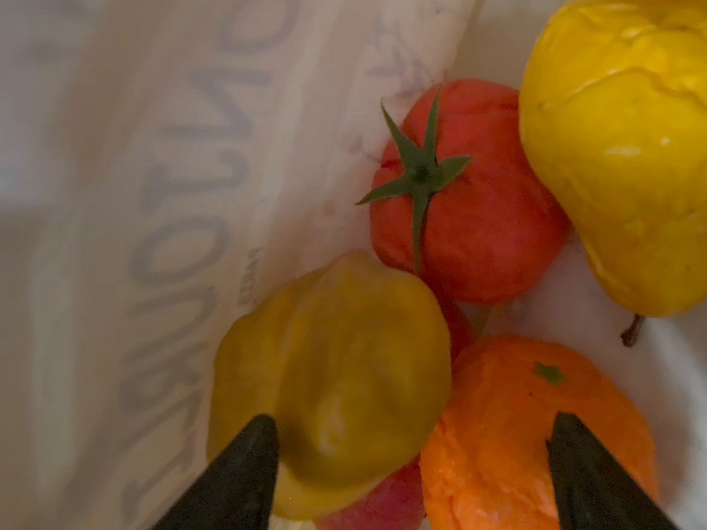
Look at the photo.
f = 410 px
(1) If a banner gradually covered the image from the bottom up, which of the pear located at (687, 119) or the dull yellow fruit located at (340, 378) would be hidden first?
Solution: the dull yellow fruit
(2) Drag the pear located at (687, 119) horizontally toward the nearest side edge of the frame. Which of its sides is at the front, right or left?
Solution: right
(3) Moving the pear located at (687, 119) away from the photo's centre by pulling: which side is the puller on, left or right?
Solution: right
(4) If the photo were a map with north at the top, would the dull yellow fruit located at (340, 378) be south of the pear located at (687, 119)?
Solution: yes
